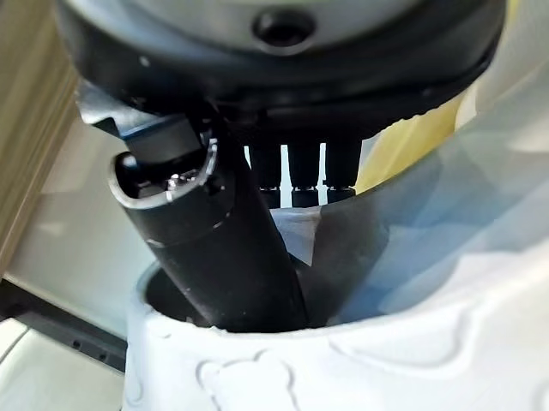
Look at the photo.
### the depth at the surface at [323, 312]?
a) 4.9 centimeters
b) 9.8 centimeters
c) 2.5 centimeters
b)

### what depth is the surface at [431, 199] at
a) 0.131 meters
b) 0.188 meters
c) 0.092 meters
c)

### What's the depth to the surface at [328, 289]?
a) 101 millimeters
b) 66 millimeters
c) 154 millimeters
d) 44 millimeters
a)

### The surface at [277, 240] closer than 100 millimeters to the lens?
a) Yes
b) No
a)

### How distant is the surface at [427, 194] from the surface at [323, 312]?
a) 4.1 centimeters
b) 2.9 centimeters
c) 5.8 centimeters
c)

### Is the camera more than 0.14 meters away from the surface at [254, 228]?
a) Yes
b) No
b)

